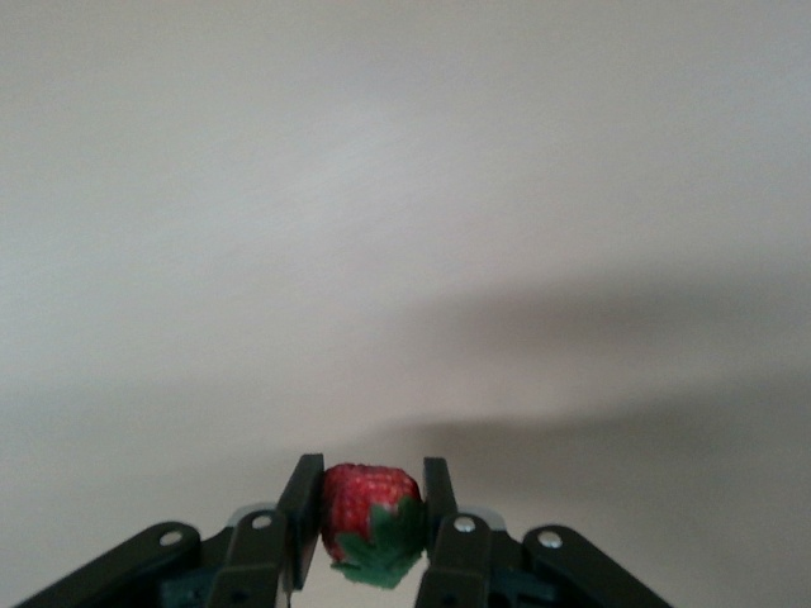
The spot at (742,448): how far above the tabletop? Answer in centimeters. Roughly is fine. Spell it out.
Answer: Zero centimetres.
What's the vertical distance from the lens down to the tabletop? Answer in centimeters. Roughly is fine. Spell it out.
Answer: Twenty centimetres.
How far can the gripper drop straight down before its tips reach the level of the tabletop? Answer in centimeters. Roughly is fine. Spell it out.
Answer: Five centimetres.
